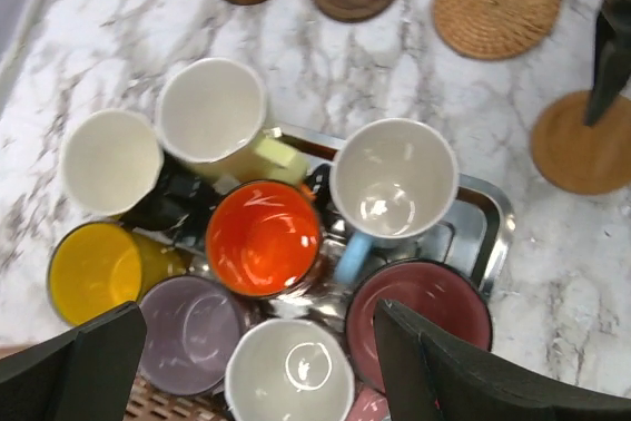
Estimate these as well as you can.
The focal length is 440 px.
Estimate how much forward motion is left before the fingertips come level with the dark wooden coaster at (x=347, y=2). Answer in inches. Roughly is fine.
Around 15 inches to go.
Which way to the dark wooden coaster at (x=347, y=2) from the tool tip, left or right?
Going by the photo, right.
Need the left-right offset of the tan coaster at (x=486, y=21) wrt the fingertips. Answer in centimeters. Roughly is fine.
20 centimeters to the right, roughly.
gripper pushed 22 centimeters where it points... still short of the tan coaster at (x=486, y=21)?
yes
